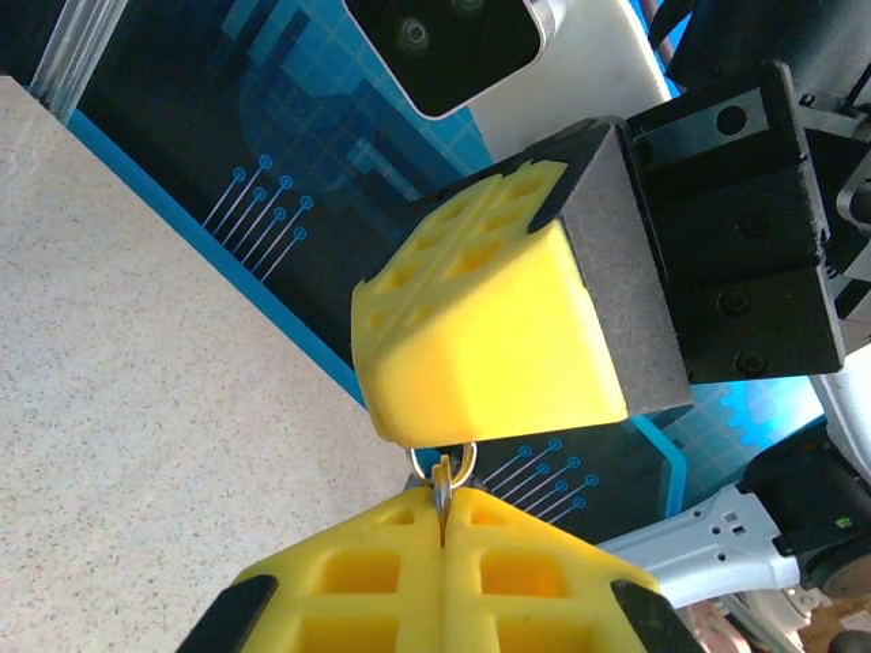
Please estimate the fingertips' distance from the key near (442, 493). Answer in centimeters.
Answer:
Approximately 1.1 cm.
